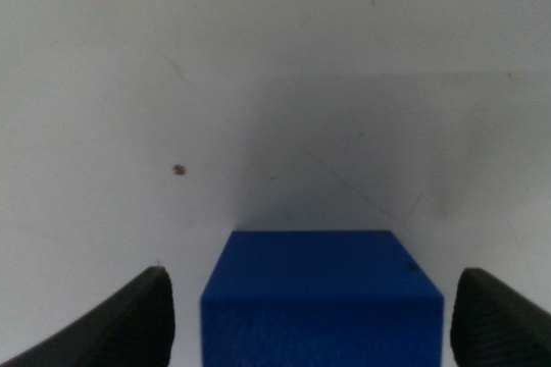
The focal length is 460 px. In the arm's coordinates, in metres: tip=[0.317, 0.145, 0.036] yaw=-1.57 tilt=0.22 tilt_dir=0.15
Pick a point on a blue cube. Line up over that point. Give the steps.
Blue cube: at (321, 299)
Where the gripper would land: (312, 305)
Offset right in the image ≈ 0.002 m
Offset up in the image ≈ 0.005 m
Image right, in the arm's axes = (cos(yaw), sin(yaw)) = (cos(-1.57), sin(-1.57)) = (0.001, -1.000)
Image up, in the arm's axes = (-sin(yaw), cos(yaw)) = (1.000, 0.001)
Move = offset right · image right + offset up · image up = 0.002 · (0.001, -1.000) + 0.005 · (1.000, 0.001) = (0.005, -0.002) m
Goal = tip + move = (0.317, 0.145) + (0.005, -0.002) = (0.322, 0.143) m
Length of the move = √(0.005² + (-0.002)²) = 0.005 m
Lined up to begin with (within 0.02 m)? 0.005 < 0.02, so yes
